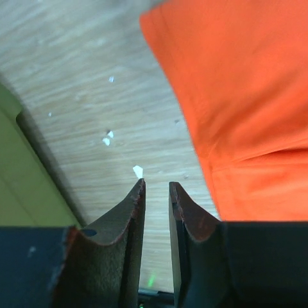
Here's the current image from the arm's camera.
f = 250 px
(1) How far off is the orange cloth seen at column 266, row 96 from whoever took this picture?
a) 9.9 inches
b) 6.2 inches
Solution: b) 6.2 inches
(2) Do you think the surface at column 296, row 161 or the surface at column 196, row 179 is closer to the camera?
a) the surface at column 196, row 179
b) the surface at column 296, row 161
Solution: b) the surface at column 296, row 161
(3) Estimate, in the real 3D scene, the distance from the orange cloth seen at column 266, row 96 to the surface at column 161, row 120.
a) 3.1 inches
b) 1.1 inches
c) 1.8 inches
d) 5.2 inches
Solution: a) 3.1 inches
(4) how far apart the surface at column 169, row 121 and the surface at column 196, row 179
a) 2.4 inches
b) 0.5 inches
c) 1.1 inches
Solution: a) 2.4 inches
